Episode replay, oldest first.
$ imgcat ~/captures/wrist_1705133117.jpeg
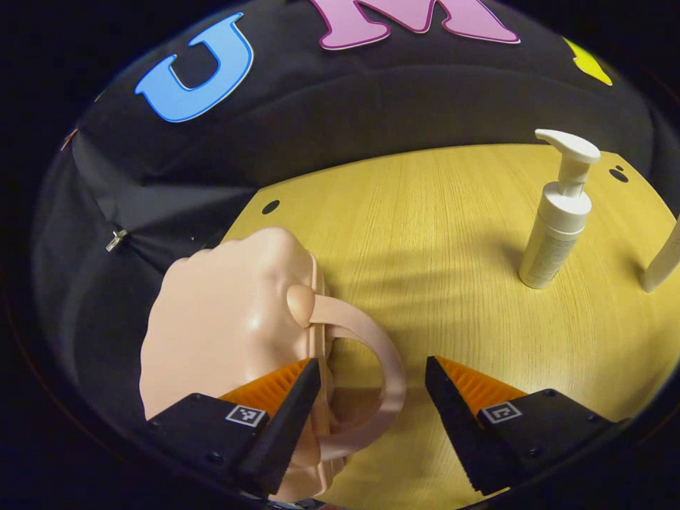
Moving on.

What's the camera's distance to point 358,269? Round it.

~0.32 meters

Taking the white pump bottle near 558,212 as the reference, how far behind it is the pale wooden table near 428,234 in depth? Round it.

~0.20 meters

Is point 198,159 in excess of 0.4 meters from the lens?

yes

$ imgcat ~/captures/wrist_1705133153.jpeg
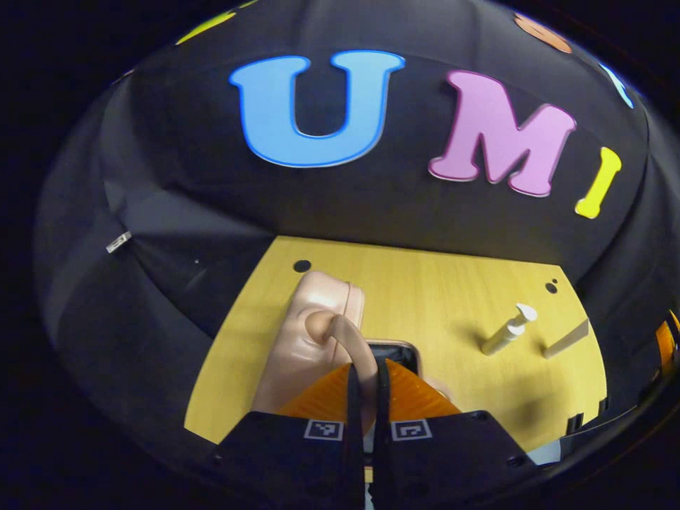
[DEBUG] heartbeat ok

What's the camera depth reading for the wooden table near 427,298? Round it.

~0.58 meters

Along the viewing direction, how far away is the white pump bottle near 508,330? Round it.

~0.35 meters

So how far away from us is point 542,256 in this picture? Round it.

~0.59 meters

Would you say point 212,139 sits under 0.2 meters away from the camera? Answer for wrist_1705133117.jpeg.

no

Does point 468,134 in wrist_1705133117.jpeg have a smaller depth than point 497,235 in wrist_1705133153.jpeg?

yes

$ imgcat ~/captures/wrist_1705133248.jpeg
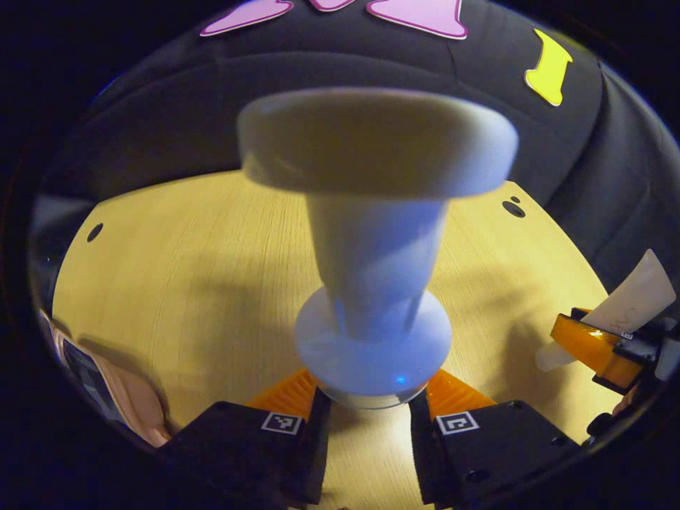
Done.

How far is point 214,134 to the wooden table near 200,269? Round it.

~0.23 meters

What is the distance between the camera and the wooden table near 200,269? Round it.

~0.24 meters

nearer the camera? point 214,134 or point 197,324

point 197,324

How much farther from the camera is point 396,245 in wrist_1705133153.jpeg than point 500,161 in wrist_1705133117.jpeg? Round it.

0.35 meters

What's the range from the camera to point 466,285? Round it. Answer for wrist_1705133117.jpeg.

~0.24 meters

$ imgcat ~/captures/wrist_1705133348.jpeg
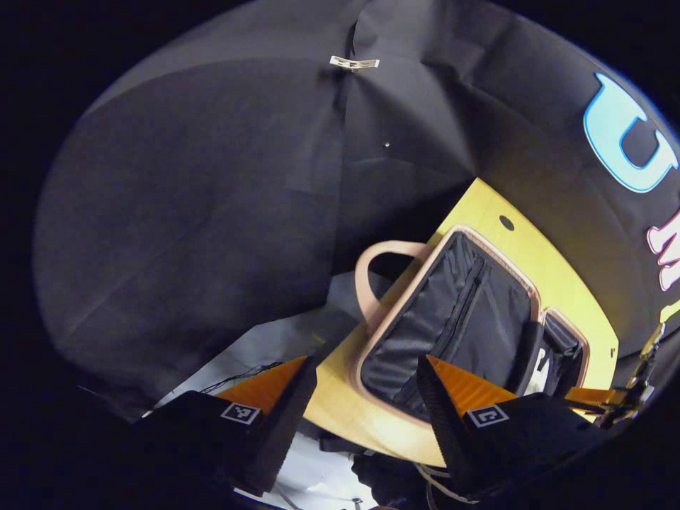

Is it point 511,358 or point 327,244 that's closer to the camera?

point 511,358

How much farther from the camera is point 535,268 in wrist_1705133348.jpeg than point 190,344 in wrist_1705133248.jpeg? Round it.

0.26 meters

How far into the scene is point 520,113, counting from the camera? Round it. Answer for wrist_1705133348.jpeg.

~0.29 meters

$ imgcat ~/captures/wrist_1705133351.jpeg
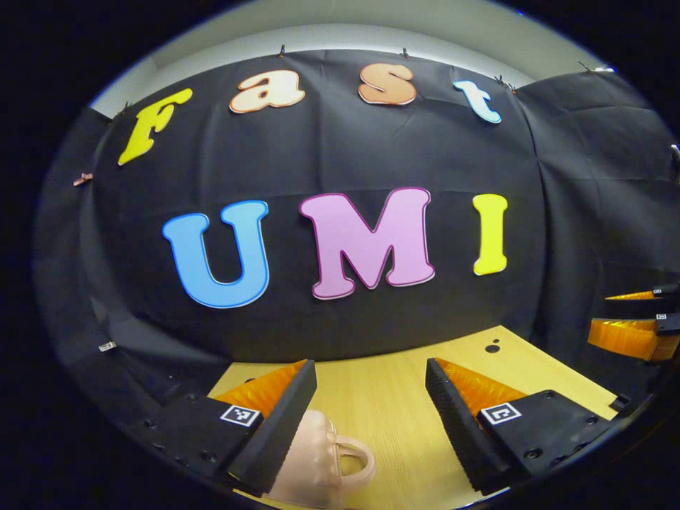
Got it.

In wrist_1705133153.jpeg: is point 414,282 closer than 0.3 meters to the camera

no

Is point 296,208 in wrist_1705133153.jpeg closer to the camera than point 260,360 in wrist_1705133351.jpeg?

yes

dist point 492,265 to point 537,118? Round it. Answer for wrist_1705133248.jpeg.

~0.40 meters

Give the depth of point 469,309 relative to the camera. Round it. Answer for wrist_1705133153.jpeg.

~0.54 meters

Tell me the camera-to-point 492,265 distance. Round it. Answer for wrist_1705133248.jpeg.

~0.26 meters

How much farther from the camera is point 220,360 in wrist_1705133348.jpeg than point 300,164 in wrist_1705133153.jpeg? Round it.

0.29 meters

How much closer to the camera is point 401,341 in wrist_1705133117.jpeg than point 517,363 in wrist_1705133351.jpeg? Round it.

0.26 meters

